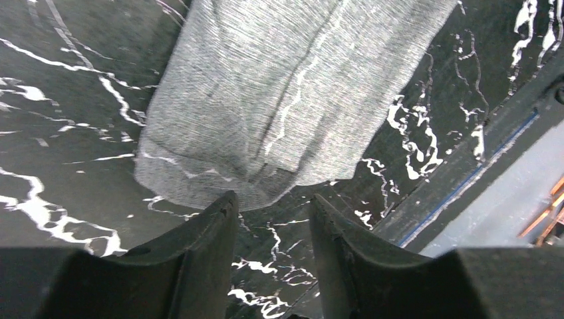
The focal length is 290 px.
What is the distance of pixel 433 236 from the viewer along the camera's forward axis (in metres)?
0.375

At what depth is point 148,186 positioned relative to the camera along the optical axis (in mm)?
162

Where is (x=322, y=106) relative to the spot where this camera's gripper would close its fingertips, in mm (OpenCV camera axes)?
(29, -51, 23)

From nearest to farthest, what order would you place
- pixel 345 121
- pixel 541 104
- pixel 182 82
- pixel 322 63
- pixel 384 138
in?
pixel 182 82 < pixel 322 63 < pixel 345 121 < pixel 384 138 < pixel 541 104

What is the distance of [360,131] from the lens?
19.0 cm

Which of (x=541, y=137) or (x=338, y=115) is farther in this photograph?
(x=541, y=137)

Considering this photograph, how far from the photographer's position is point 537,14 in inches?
9.64

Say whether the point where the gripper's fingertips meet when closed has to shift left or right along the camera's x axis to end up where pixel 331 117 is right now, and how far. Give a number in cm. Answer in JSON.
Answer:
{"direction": "right", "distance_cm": 3.6}

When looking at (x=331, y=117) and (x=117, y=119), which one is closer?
(x=117, y=119)

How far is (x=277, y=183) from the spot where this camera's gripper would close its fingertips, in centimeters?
3.9

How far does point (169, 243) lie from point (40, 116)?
102mm

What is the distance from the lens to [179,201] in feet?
0.566

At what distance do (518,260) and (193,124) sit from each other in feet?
0.460

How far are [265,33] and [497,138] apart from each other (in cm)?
31.7

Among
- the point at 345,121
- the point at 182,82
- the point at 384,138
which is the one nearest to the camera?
the point at 182,82

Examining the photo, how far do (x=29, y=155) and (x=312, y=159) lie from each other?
15.1cm

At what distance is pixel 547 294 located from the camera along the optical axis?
0.031 metres

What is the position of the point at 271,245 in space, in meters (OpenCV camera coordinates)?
(-0.004, 0.071, 0.245)

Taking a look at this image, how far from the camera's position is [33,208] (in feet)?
0.487

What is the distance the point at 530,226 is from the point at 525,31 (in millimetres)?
472

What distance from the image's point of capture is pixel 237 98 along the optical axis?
0.151 m

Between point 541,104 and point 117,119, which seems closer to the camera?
point 117,119

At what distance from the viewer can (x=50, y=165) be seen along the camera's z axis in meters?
0.142

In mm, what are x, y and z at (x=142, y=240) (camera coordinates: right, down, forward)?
(-88, 51, 187)

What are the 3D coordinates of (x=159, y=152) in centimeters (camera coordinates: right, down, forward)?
(-6.2, -0.5, 15.3)

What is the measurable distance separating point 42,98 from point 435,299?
16.1cm

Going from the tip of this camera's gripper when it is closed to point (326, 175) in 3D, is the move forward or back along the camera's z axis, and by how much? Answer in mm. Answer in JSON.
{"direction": "forward", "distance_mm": 51}
